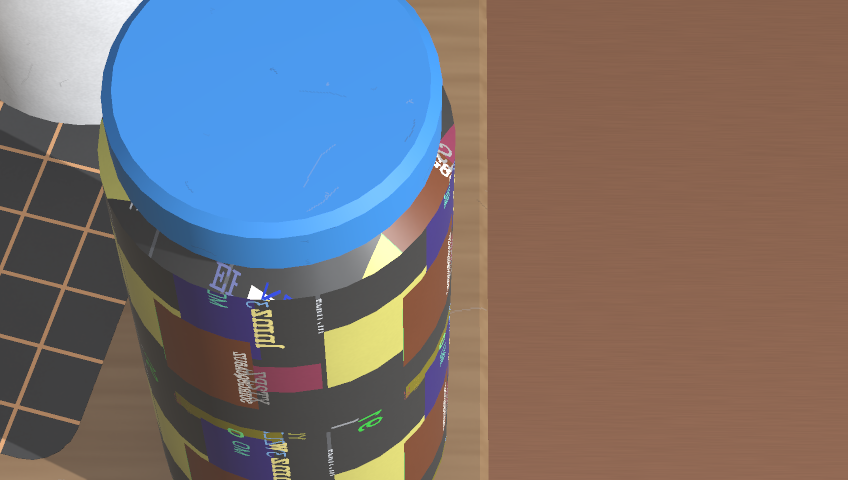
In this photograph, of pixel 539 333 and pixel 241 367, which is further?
pixel 539 333

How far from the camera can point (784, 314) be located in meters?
1.41

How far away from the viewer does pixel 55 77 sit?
1.877 feet

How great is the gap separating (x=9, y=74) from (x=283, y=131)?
183mm

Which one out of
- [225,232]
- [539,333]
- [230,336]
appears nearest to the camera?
[225,232]

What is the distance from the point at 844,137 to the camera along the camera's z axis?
4.814ft

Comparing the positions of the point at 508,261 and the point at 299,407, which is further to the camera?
the point at 508,261

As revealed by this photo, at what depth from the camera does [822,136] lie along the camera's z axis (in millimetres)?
1468

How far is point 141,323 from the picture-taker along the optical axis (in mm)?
464

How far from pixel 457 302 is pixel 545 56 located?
0.94 meters

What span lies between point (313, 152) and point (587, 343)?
100.0cm

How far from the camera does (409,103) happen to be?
415 millimetres

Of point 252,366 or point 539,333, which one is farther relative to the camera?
point 539,333

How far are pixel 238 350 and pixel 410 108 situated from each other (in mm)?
59

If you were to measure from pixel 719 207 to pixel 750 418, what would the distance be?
13.9 cm

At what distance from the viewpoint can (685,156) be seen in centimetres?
146.0

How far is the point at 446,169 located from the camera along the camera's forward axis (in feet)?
1.41

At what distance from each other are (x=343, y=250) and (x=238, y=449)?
0.08m

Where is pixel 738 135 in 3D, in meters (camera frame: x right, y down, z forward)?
(0.192, -0.064, 1.468)

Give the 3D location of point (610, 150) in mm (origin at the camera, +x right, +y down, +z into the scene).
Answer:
(114, -55, 1462)

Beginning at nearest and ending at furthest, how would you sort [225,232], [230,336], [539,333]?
[225,232] < [230,336] < [539,333]

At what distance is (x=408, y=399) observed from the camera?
0.48m

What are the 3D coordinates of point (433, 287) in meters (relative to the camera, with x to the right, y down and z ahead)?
(0.002, 0.009, 0.453)
